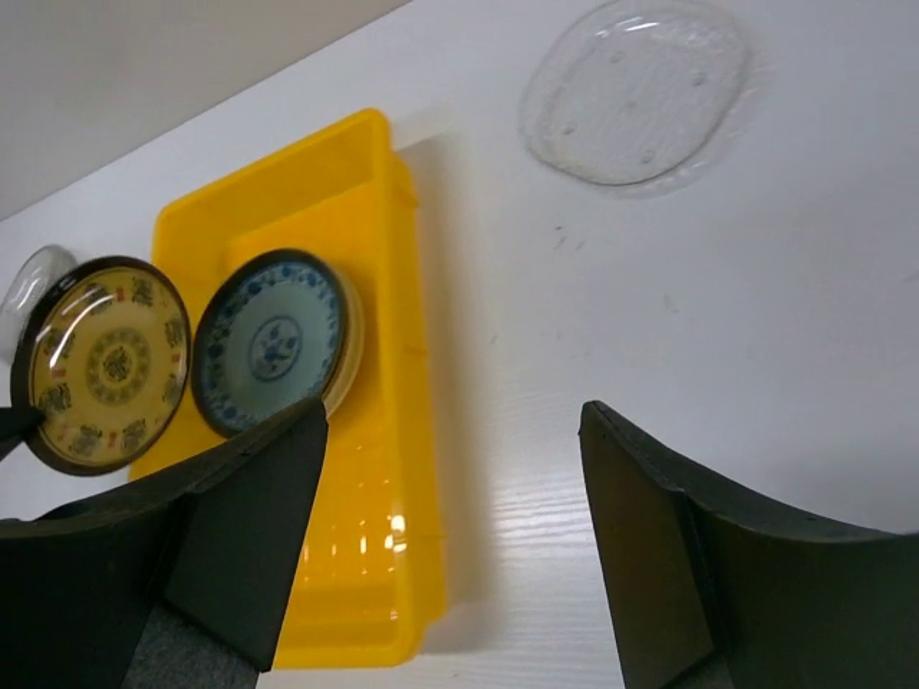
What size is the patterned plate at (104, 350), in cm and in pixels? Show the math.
Physical size ≈ 14.8 cm
Opposite edges: (62, 469), (141, 261)
Size in the image = √((141 − 62)² + (469 − 261)²) = 222 px
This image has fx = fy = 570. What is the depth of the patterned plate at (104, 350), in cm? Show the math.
Depth = focal length × physical size / size in the image = 570 × 14.8 / 222 = 38.0 cm
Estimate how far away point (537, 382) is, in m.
0.36
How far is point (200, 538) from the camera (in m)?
0.08
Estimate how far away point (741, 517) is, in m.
0.07
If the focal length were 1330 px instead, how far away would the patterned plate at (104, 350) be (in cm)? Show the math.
Depth = focal length × physical size / size in the image = 1330 × 14.8 / 222 = 88.7 cm
